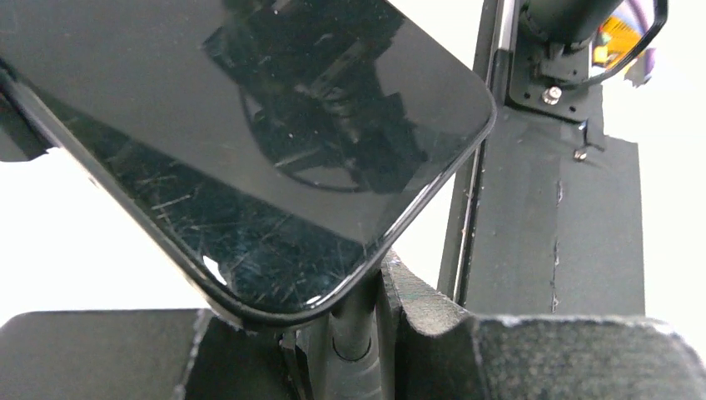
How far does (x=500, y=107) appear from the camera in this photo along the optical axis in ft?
0.959

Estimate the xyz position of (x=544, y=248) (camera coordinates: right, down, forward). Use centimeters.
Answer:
(13.1, 3.2, 25.3)

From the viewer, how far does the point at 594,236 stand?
0.855 feet

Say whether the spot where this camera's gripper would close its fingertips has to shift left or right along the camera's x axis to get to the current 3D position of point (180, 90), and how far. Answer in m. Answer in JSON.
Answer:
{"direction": "left", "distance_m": 0.037}

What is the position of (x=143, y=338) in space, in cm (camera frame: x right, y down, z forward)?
(-1.9, 1.2, 3.2)

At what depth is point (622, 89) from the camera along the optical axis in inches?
12.26

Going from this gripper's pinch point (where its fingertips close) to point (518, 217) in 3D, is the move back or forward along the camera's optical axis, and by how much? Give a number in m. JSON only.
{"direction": "forward", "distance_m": 0.110}

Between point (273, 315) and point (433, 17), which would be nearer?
point (273, 315)

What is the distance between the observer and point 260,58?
8.5cm

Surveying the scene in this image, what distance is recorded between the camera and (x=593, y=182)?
10.88 inches

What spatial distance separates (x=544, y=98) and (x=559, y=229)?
0.109 meters

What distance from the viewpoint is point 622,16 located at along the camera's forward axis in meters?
0.330

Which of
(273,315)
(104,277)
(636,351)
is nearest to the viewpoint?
(636,351)

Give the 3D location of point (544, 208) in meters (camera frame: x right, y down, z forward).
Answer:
(0.137, 0.004, 0.264)

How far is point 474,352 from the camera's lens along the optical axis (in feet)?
0.101

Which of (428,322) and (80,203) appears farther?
(80,203)

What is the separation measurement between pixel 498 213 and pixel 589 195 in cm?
7.8

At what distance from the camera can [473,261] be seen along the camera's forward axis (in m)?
0.245

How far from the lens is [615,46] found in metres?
0.326

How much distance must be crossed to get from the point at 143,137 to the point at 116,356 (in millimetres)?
52

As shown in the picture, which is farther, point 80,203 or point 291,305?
point 80,203

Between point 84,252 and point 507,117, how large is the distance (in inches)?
12.34

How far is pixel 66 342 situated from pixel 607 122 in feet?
1.190

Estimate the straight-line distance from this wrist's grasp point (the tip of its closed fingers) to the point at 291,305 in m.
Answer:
0.091

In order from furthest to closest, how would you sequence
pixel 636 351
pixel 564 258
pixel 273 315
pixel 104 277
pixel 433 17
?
pixel 433 17
pixel 564 258
pixel 104 277
pixel 273 315
pixel 636 351

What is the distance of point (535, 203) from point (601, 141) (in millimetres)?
86

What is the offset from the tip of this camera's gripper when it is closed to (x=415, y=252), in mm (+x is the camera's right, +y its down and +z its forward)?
(40, 14, 94)
